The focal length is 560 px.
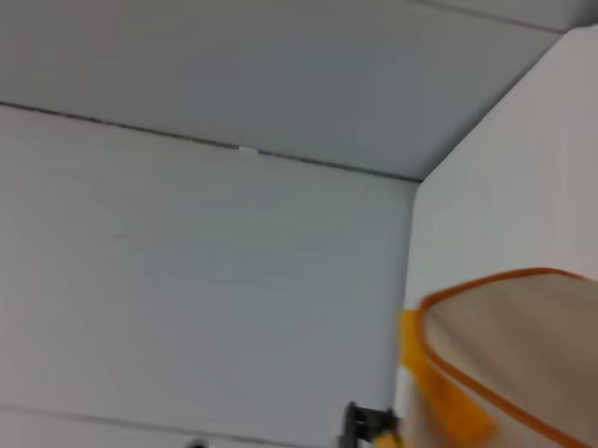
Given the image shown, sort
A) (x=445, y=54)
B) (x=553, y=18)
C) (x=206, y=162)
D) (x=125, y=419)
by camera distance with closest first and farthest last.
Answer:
(x=553, y=18) → (x=445, y=54) → (x=125, y=419) → (x=206, y=162)

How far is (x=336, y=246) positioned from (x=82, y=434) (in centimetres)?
42.3

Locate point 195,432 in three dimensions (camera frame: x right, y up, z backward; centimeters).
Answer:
(-14.4, -27.4, -75.2)

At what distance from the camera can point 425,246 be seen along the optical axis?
0.770 meters

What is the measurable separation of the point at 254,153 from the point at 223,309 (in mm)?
240

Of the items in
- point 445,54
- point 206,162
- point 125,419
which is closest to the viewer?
point 445,54

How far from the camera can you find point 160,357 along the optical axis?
76.9cm

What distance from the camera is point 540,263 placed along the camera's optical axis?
0.466 metres

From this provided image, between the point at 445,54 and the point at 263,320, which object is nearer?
the point at 445,54

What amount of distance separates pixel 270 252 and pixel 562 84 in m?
0.464

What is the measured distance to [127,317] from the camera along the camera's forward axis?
77.6 cm

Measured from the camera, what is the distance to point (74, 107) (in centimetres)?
79.7

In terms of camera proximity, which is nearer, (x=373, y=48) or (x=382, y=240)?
(x=373, y=48)

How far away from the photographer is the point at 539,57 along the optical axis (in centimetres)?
54.2

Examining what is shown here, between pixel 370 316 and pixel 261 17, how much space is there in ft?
1.501

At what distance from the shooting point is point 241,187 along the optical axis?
2.777ft

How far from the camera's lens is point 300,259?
0.832 metres

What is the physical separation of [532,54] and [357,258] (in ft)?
1.298

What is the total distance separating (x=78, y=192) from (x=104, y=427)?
323 mm

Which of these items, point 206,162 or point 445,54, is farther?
point 206,162

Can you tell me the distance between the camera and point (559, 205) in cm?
45.4

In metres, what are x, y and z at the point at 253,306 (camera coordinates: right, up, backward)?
(-0.073, -0.116, -0.805)

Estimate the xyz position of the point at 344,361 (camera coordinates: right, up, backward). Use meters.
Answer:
(0.055, -0.194, -0.803)
